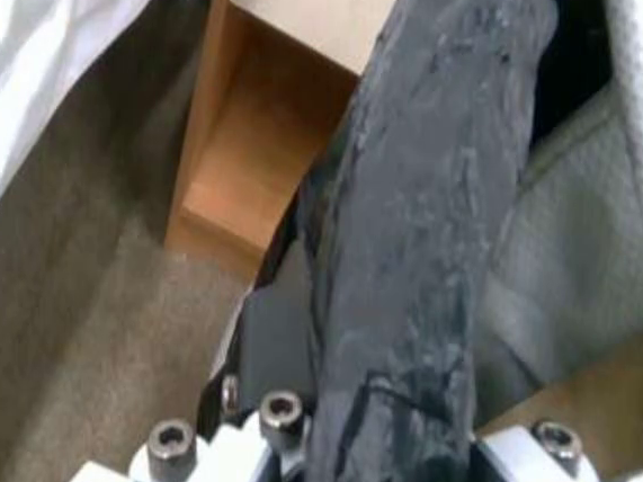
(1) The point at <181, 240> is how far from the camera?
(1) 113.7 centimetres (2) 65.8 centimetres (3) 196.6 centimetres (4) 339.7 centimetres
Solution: (2) 65.8 centimetres
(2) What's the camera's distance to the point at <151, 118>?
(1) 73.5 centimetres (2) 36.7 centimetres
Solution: (1) 73.5 centimetres
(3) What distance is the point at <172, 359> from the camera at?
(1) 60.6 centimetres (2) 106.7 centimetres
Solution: (1) 60.6 centimetres
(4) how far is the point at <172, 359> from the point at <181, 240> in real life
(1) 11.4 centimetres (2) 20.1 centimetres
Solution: (1) 11.4 centimetres
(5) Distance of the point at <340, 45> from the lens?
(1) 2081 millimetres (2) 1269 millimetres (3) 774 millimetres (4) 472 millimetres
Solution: (4) 472 millimetres
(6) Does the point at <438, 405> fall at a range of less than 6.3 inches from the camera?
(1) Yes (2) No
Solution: (1) Yes
